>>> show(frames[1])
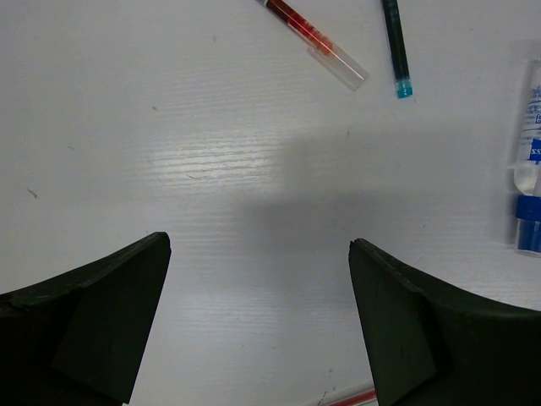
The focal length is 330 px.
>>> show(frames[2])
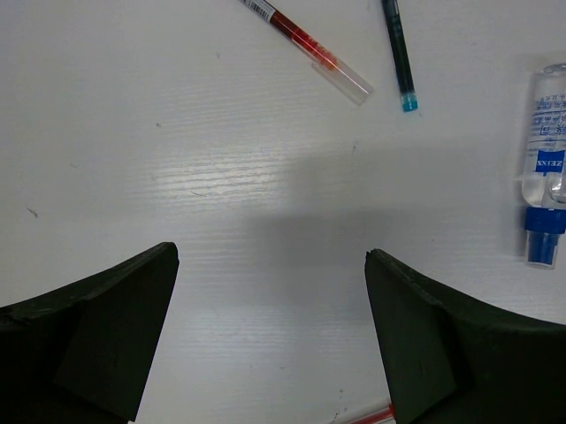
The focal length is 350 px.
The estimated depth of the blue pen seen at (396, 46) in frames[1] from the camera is 221 mm.
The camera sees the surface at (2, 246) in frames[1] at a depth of 259 mm.
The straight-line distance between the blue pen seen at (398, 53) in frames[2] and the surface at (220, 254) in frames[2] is 186 mm.
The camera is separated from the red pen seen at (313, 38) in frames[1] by 225 mm.
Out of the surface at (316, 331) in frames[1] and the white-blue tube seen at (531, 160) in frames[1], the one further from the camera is the surface at (316, 331) in frames[1].
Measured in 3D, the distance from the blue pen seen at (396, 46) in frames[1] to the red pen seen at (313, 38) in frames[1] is 56 mm.
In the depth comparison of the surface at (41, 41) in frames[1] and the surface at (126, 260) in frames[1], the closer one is the surface at (126, 260) in frames[1].
